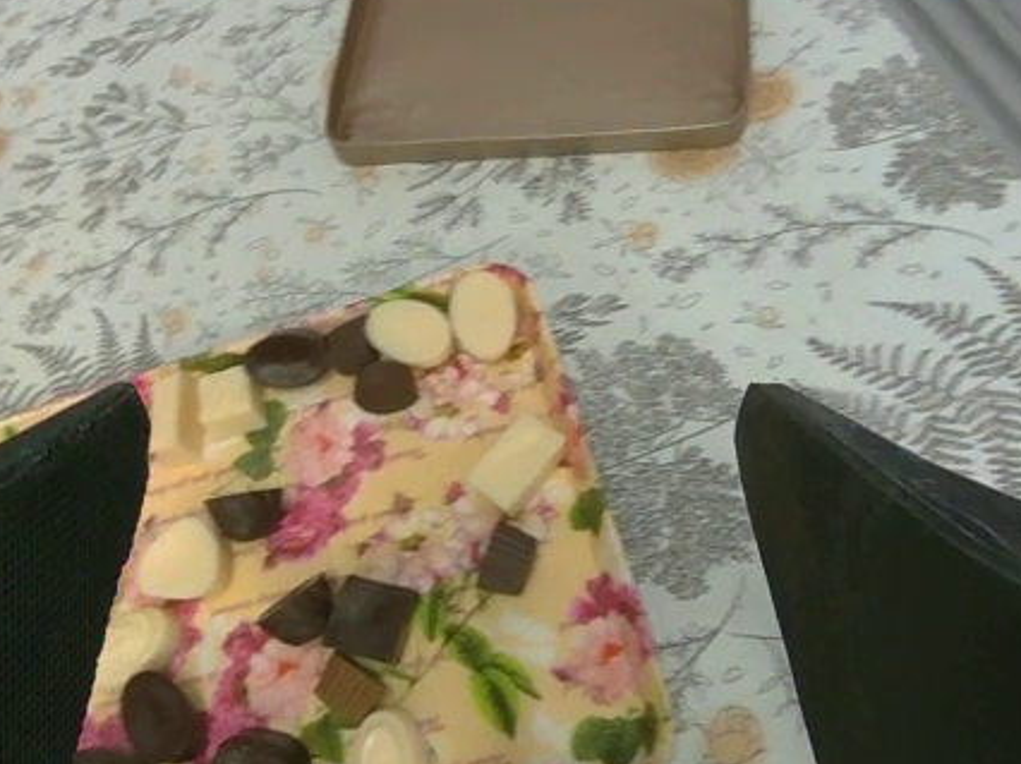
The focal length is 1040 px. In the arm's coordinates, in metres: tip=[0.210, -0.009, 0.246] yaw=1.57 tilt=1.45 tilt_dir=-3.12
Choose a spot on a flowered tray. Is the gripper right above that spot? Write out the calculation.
Flowered tray: at (528, 688)
Spot straight below the gripper: (619, 715)
Error right in the image ≈ -0.030 m
Error up in the image ≈ 0.011 m
Image right, in the arm's axes = (cos(yaw), sin(yaw)) = (cos(1.57), sin(1.57)) = (0.001, 1.000)
Image up, in the arm's axes = (-sin(yaw), cos(yaw)) = (-1.000, 0.001)
Move = error right × image right + error up × image up = -0.030 × (0.001, 1.000) + 0.011 × (-1.000, 0.001) = (-0.011, -0.030) m
Target = tip + move = (0.210, -0.009) + (-0.011, -0.030) = (0.199, -0.039) m
Distance to move = √((-0.011)² + (-0.030)²) = 0.032 m
Lined up (within 0.02 m)? 0.032 ≥ 0.02, so no
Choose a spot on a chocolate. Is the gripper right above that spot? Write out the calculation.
Chocolate: at (161, 719)
Spot straight below the gripper: (619, 715)
Error right in the image ≈ -0.160 m
Error up in the image ≈ 0.003 m
Image right, in the arm's axes = (cos(yaw), sin(yaw)) = (cos(1.57), sin(1.57)) = (0.001, 1.000)
Image up, in the arm's axes = (-sin(yaw), cos(yaw)) = (-1.000, 0.001)
Move = error right × image right + error up × image up = -0.160 × (0.001, 1.000) + 0.003 × (-1.000, 0.001) = (-0.003, -0.160) m
Target = tip + move = (0.210, -0.009) + (-0.003, -0.160) = (0.207, -0.169) m
Distance to move = √((-0.003)² + (-0.160)²) = 0.160 m
Lined up (within 0.02 m)? 0.160 ≥ 0.02, so no
